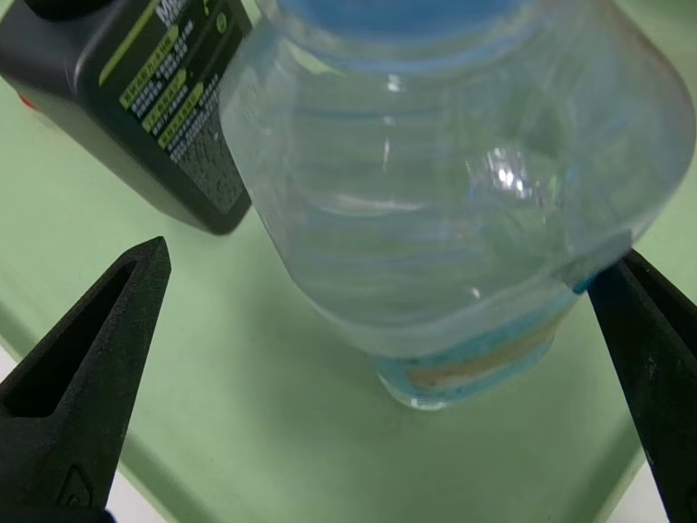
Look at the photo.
Given pixel 202,520 and the black bottle near 139,101, the farther one from the lens is pixel 202,520.
Given pixel 273,281 and pixel 16,508, the farther one from the lens is pixel 273,281.
Given pixel 237,323 and pixel 35,238, the farther one from the lens is pixel 35,238.
By my estimate, pixel 2,240 is 24 centimetres from the camera.
Going straight from pixel 273,281 to the black bottle near 139,101 covers 9 centimetres.
